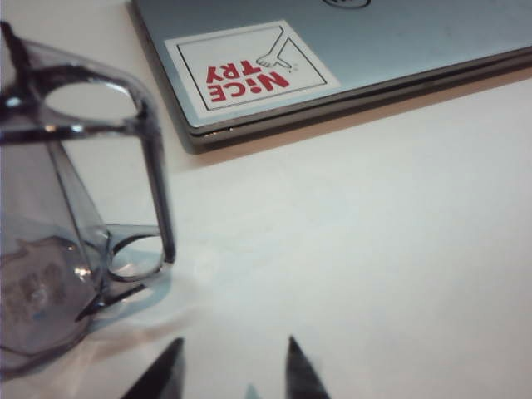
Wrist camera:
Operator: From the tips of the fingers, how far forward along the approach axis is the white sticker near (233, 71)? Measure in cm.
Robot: about 18.3 cm
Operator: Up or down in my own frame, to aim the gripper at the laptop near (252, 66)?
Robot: up
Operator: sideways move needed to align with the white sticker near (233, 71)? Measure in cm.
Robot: 1.7 cm left
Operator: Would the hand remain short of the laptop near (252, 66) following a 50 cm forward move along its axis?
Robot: no
